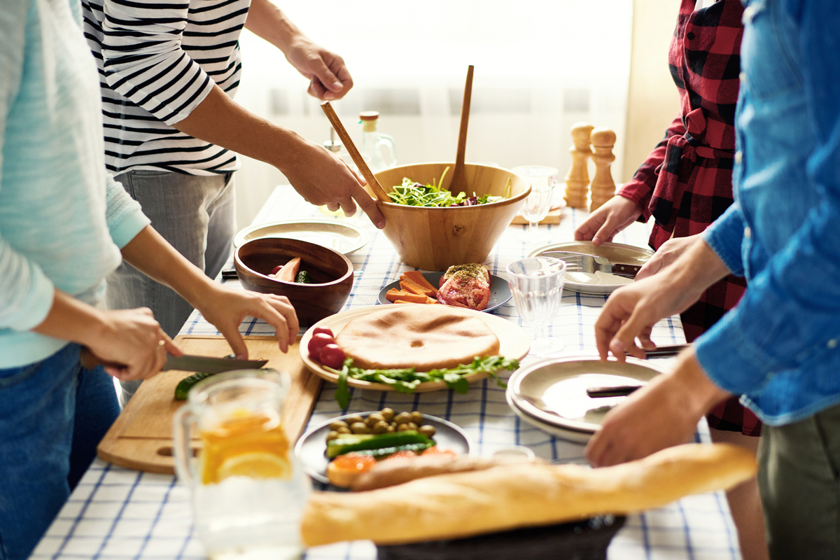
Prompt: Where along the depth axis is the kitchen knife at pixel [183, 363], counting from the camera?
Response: 1.36 metres

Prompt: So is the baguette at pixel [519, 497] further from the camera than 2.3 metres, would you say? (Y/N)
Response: N

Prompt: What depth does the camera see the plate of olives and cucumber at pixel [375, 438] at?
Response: 1.27 metres

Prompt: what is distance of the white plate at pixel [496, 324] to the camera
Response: 1.61 metres

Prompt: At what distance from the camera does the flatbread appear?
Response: 1.54 metres

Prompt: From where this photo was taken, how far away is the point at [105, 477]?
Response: 1.27 metres

